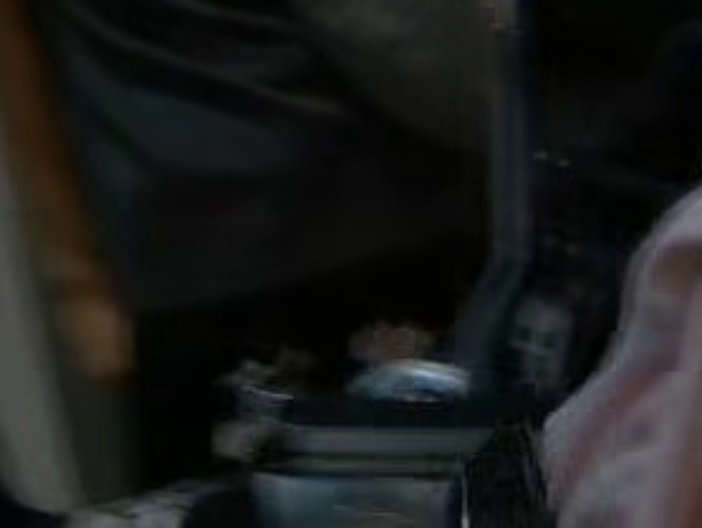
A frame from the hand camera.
camera to the point at (630, 415) distance pls
A rough figure will do. Answer: 78mm from the camera.
How far apart, point to point, are the point at (693, 264) and the point at (531, 64)? A rough figure will do. Answer: approx 106mm
Is the point at (602, 8) or the point at (218, 509) the nearer one? Answer: The point at (602, 8), by the look of it.
Can you tell me whether the point at (321, 231) or the point at (614, 405) is closer to the camera? Answer: I'd say the point at (614, 405).
Any idea how far the point at (630, 415) is from the point at (614, 405)? A rough figure will do. Answer: Roughly 2mm.
